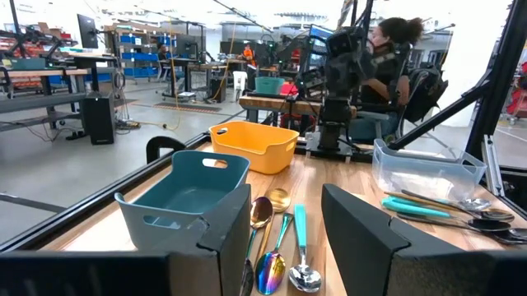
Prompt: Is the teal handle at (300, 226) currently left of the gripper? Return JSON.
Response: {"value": false}

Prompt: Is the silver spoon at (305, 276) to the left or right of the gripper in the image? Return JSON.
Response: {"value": "right"}

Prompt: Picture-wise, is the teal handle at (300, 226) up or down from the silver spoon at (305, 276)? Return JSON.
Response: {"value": "up"}

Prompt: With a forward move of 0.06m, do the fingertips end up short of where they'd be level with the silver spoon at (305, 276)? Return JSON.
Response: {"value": true}

